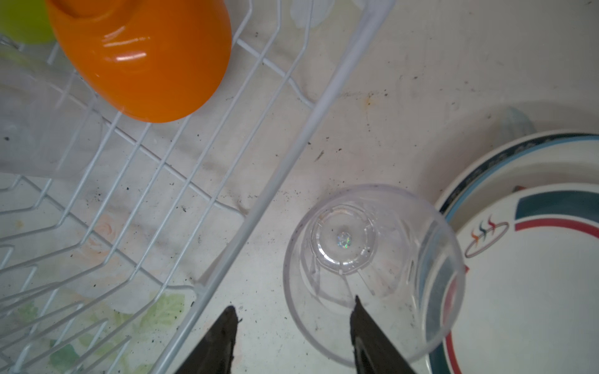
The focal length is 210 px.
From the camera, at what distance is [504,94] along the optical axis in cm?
17.3

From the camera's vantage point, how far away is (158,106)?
14.9 cm

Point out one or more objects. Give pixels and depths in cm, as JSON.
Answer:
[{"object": "stacked white plates", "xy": [534, 275], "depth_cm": 14.7}]

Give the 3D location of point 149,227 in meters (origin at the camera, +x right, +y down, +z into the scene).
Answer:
(-0.137, 0.026, 0.200)

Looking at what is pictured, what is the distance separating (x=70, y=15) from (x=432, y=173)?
25.8 centimetres

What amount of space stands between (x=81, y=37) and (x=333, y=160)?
0.18m

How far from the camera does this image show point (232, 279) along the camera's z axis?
0.643 feet

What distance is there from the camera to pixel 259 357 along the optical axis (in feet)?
0.65

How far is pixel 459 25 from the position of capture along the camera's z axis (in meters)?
0.17

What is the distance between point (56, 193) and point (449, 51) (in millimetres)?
379

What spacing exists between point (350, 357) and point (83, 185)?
26.6 centimetres

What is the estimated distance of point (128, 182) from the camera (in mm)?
200

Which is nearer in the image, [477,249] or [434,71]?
[477,249]

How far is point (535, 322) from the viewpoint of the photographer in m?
0.15

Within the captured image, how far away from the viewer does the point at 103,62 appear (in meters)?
0.12

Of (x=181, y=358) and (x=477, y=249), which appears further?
(x=181, y=358)

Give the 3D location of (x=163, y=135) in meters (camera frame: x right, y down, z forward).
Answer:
(-0.122, -0.055, 0.196)

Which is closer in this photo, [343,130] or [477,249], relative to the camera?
[477,249]
